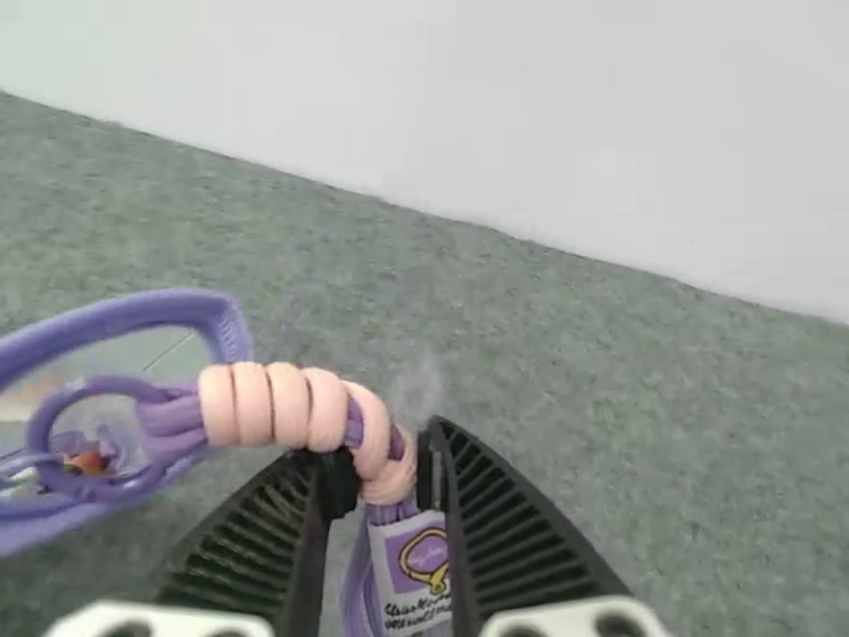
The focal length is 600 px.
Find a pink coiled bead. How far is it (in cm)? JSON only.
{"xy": [292, 405], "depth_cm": 10.3}
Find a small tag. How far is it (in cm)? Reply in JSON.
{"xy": [413, 556], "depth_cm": 12.6}
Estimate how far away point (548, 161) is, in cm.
48.1
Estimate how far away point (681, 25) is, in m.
0.408
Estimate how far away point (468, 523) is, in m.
0.096
